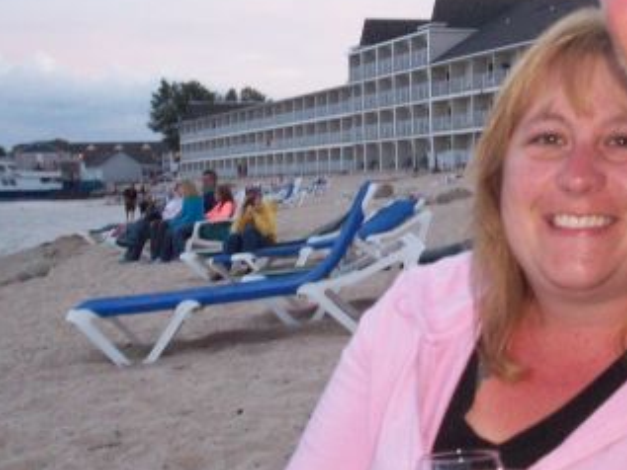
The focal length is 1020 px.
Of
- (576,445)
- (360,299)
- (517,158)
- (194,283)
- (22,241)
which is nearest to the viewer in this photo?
(576,445)

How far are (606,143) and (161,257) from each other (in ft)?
59.4

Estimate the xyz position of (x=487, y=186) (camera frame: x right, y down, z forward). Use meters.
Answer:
(0.41, -0.11, 2.41)

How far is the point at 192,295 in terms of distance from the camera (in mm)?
8130

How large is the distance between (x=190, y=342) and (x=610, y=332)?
23.9 feet

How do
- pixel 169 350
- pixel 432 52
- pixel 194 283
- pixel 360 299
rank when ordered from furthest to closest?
pixel 432 52, pixel 194 283, pixel 360 299, pixel 169 350

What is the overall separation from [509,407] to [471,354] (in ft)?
0.54

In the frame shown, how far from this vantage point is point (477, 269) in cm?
235

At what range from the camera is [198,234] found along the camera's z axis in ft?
54.7

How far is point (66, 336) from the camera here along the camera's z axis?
10674mm

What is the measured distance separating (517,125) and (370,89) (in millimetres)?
74471

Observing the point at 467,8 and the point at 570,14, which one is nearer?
the point at 570,14

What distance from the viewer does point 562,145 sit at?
2.17 m

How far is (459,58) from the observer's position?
60.4 meters

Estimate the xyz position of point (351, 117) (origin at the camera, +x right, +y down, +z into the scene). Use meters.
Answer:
(2.93, -9.15, 79.15)

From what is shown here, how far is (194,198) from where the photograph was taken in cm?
1887

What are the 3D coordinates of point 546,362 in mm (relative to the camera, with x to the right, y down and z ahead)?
(494, 270, 2155)

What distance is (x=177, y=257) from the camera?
19.4 metres

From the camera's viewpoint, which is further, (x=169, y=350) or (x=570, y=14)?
(x=169, y=350)

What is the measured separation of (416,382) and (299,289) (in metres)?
5.91

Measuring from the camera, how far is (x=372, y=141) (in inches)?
2890

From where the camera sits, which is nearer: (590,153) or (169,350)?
(590,153)

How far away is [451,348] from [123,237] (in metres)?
21.6
